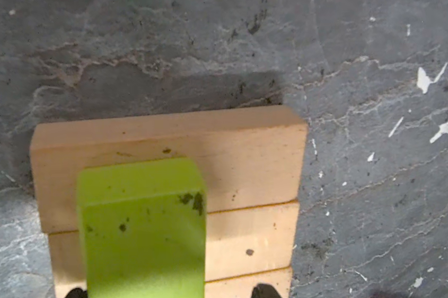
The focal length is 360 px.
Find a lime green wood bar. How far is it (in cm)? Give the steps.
Location: (141, 213)
Endpoints: (87, 282), (203, 268)
Span in pixels = √((203 − 87)² + (282 − 268)²) = 117 px
Actual span ≈ 2.9 cm
Distance = focal length × actual span ÷ span in pixels = 360 × 2.9 ÷ 117 = 8.9 cm
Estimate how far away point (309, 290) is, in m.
0.147
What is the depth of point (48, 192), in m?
0.091
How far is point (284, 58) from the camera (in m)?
0.109
